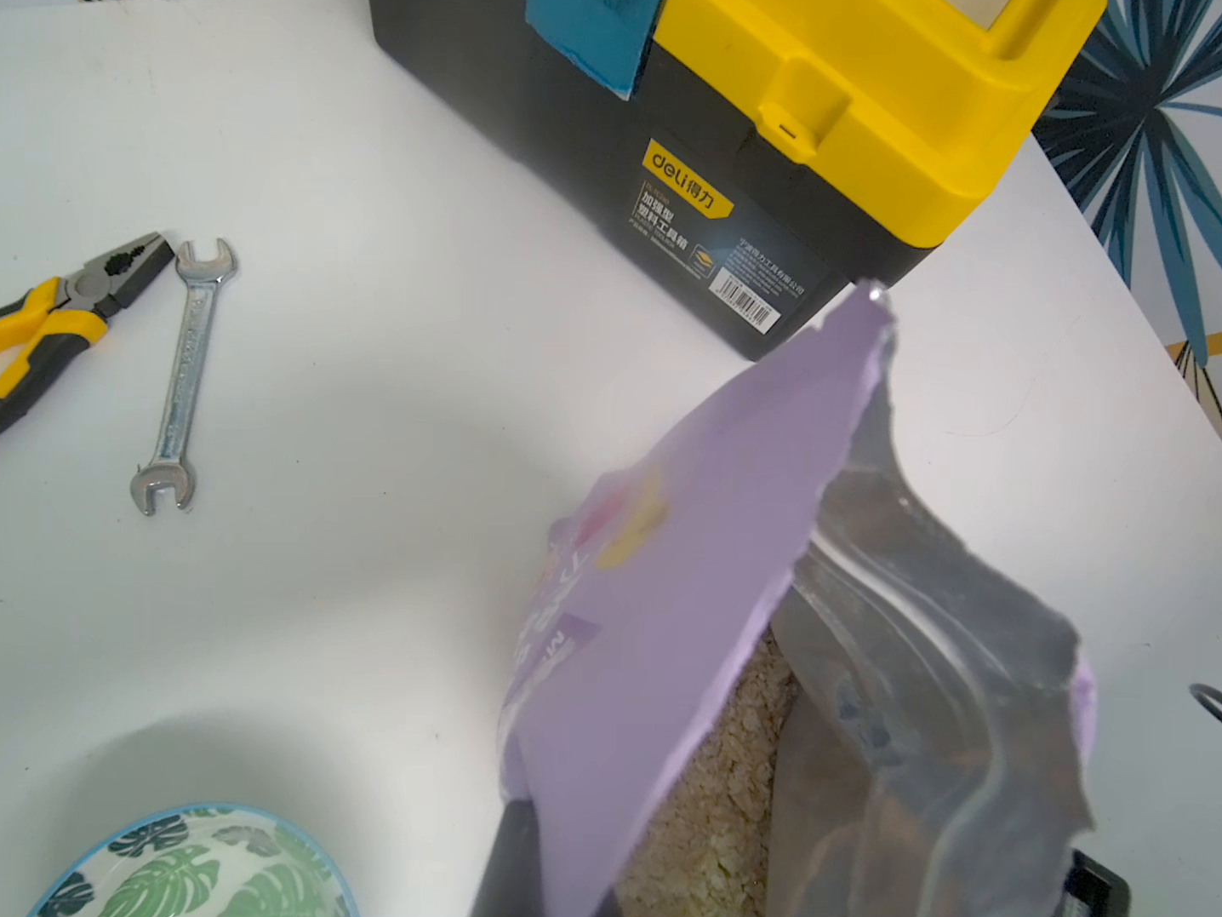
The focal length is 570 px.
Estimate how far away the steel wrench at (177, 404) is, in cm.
30.5
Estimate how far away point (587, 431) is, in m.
0.336
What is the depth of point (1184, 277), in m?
0.452
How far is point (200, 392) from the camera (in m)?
0.305
